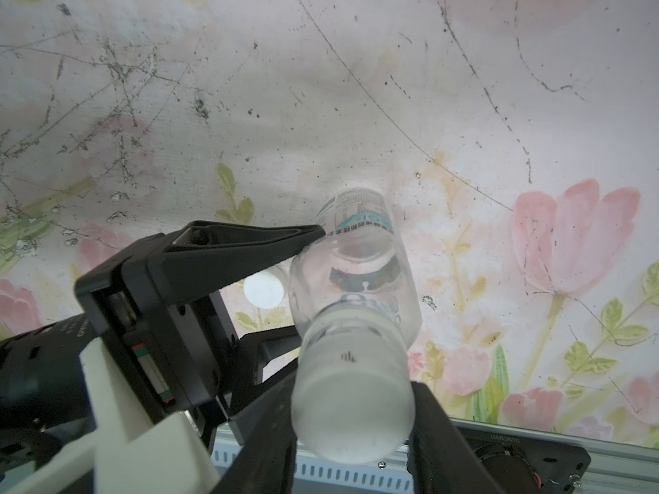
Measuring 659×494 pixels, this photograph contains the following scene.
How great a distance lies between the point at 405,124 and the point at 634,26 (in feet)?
0.54

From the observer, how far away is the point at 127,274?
0.12m

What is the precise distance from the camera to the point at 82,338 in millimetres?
136

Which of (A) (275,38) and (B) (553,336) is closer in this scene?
(A) (275,38)

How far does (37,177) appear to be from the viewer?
0.27m

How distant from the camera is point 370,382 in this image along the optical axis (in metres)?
0.08

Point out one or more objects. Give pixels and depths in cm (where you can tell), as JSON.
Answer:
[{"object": "blue-white label", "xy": [358, 221]}, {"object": "white bottle cap", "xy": [352, 398], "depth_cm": 8.3}, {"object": "loose cap", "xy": [264, 291], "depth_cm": 26.7}]

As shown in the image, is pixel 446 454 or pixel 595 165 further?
pixel 595 165

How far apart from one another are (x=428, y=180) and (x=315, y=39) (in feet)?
0.43

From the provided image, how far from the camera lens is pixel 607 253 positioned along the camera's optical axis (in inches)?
8.91

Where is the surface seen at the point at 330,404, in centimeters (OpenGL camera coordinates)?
(0.1, -4.4, -8.4)

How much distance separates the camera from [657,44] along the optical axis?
173 millimetres

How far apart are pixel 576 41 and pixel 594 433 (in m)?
0.38

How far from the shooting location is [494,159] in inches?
8.36

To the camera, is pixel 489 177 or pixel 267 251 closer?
pixel 267 251

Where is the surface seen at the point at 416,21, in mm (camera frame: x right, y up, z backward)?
(62, 149, -188)

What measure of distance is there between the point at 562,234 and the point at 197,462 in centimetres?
28.8

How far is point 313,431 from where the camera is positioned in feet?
0.28
